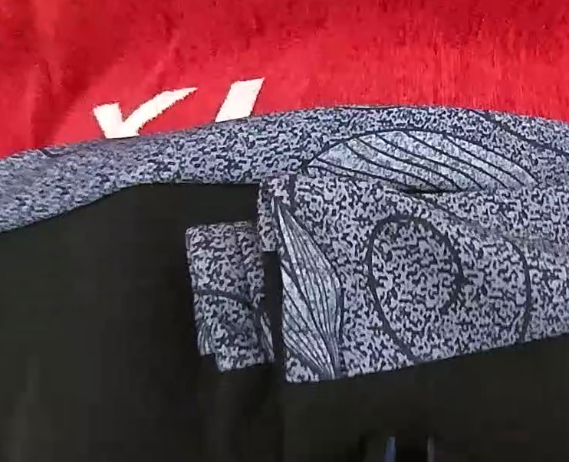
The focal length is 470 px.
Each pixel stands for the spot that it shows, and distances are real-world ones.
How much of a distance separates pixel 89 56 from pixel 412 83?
6.67 inches

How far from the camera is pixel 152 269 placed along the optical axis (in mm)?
159

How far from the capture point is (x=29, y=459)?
142 mm

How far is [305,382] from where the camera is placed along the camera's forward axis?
0.438 feet

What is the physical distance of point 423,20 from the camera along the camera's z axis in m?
0.21

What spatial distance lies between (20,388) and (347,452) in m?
0.13

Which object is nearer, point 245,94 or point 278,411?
point 278,411

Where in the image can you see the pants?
(116, 417)

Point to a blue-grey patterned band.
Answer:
[485, 264]

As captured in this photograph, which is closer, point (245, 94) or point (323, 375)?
point (323, 375)

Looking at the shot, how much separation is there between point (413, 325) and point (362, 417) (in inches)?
1.22

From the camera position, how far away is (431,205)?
0.14m

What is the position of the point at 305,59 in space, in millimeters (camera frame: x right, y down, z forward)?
(6, -82, 216)

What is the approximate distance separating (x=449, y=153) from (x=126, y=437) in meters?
0.14

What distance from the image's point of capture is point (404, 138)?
0.15 m

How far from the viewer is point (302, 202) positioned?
144 millimetres

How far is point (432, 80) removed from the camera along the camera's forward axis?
20.2 centimetres

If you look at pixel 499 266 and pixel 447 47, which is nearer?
pixel 499 266

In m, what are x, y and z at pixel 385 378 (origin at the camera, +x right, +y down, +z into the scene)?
(0.029, 0.043, 0.129)
